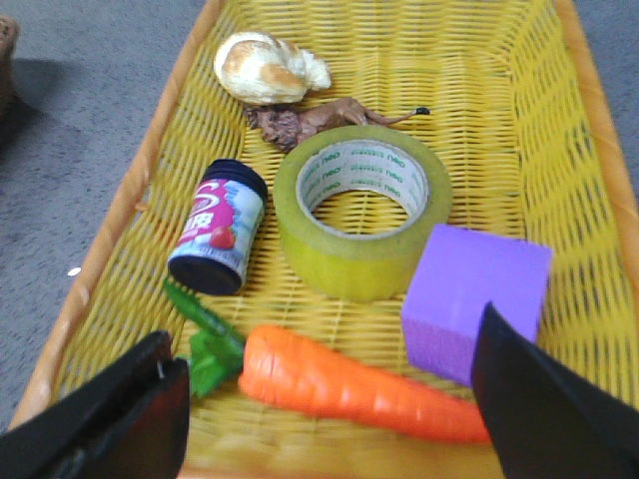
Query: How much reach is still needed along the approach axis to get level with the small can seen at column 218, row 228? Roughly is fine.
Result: About 18 centimetres.
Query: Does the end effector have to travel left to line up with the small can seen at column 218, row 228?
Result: Yep.
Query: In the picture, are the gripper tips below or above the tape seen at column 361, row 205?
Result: Below.
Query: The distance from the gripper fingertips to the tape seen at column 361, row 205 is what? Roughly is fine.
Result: About 25 centimetres.
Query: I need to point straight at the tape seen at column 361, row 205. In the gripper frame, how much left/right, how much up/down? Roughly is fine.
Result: Right by 3 centimetres; down by 4 centimetres.
